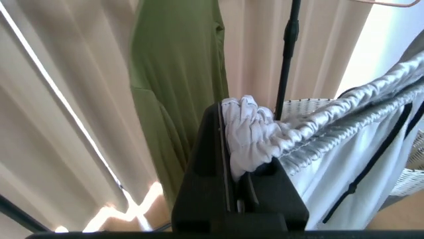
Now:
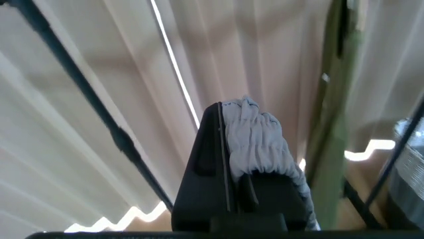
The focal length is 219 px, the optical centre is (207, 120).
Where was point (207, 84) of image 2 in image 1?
[83, 78]
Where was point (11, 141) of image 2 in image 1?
out of view
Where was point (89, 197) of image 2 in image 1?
out of view
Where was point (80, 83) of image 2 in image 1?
out of view
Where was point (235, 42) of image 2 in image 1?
[107, 27]
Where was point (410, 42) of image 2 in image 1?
[276, 37]
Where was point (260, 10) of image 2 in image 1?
out of view
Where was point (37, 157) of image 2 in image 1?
out of view
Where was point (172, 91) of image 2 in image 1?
[36, 87]
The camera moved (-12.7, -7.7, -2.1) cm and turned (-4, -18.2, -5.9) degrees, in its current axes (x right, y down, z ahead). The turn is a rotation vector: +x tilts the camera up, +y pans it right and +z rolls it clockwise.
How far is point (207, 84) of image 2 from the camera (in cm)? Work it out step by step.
Same point in image 1: (83, 78)
Lens distortion: small
Corrected for the turn = (83, 78) rotated by (4, 18.2, 5.9) degrees = (167, 59)
Parallax in x = 167 − 207 = -40 px
Pixels from centre = 167 − 207 = -40 px
Depth = (focal length × move right − pixels from centre × move ahead) / parallax = (219 × (-12.7) − (-40) × (-2.1)) / (-40) = (-2781.3 − 84) / (-40) = -2865.3 / (-40) = 71.6 cm
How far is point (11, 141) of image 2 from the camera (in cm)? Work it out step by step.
Same point in image 1: out of view, so can't triangulate
Estimated depth ≈ 72.0 cm
